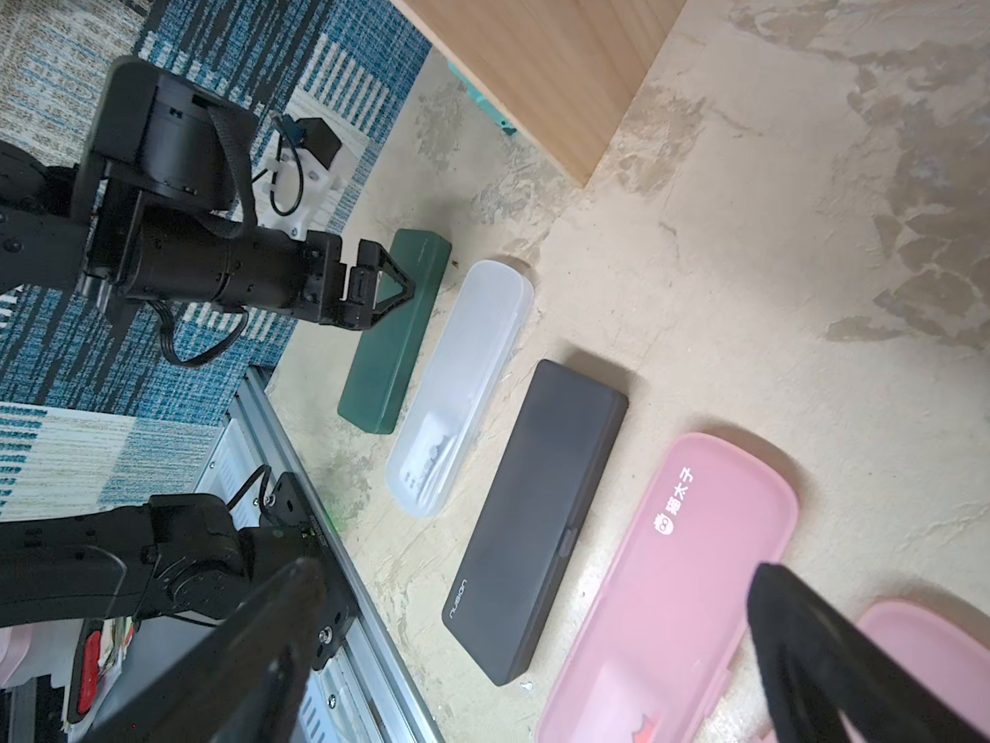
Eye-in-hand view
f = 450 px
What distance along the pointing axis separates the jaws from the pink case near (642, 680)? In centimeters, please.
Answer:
8.5
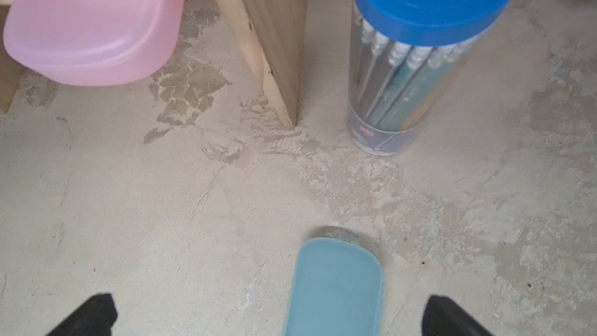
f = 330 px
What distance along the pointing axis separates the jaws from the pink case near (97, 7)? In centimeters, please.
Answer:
7.7
